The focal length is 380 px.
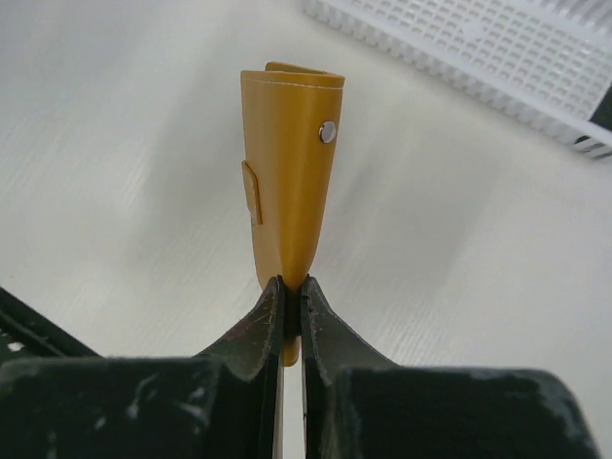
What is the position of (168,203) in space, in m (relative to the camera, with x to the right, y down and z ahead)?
(-0.097, -0.018, 0.268)

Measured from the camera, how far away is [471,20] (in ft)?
0.86

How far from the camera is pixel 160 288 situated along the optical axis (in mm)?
263

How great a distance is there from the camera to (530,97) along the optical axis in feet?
0.72

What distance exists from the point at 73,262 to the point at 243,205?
129 mm

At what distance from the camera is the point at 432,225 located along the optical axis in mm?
254

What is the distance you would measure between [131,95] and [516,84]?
27.2 centimetres

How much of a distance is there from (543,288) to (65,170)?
0.34 m

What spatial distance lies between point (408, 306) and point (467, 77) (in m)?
0.15

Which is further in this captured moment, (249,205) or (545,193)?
(545,193)

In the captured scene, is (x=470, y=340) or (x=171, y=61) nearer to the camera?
(x=470, y=340)

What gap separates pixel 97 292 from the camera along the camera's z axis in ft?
0.87

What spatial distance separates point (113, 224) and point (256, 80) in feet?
0.62

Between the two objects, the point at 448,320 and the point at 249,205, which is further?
the point at 448,320

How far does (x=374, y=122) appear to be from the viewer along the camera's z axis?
0.26 metres

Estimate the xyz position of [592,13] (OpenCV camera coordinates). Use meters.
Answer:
(0.189, -0.143, 0.252)

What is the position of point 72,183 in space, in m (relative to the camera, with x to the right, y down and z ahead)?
(-0.170, -0.034, 0.275)

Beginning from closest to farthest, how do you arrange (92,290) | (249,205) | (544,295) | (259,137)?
(259,137), (249,205), (544,295), (92,290)

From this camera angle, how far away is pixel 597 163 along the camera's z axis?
250 millimetres

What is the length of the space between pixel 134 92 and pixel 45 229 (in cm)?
11.9

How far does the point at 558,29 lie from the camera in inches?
10.15

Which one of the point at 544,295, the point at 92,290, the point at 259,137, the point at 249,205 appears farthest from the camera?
the point at 92,290

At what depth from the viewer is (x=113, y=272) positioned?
26.6 centimetres
